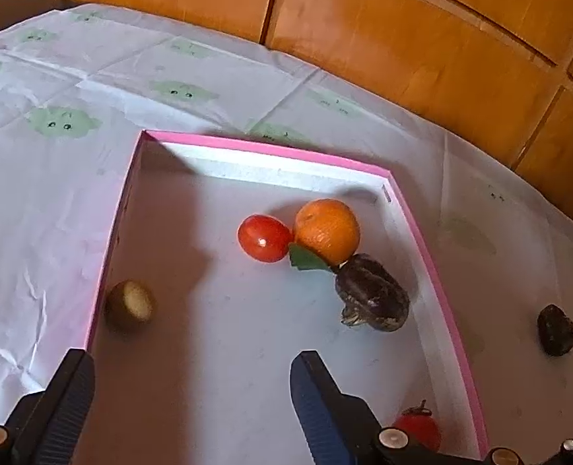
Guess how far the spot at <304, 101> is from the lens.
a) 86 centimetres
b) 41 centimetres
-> b)
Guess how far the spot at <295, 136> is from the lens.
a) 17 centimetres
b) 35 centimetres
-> b)
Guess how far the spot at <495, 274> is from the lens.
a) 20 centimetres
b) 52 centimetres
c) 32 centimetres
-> c)
